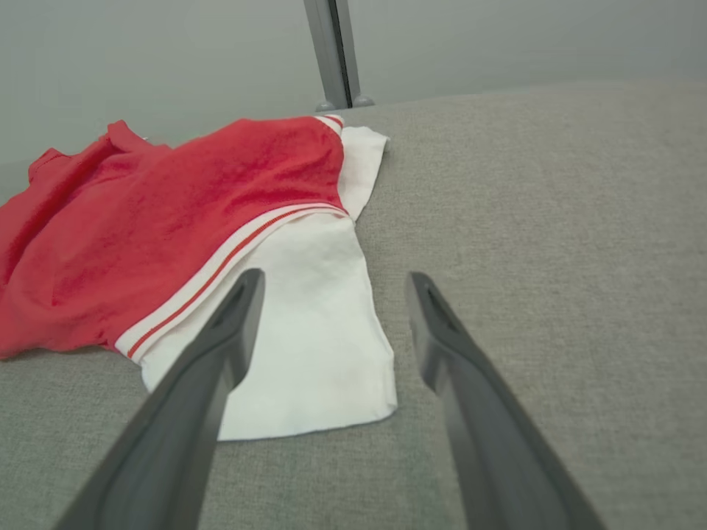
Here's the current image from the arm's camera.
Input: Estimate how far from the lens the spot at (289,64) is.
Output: 60 centimetres
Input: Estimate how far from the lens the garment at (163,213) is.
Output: 21 centimetres
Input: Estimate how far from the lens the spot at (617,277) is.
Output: 18 centimetres
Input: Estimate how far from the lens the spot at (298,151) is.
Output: 23 centimetres
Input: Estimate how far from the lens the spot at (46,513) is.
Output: 15 centimetres
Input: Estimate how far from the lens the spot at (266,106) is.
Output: 66 centimetres
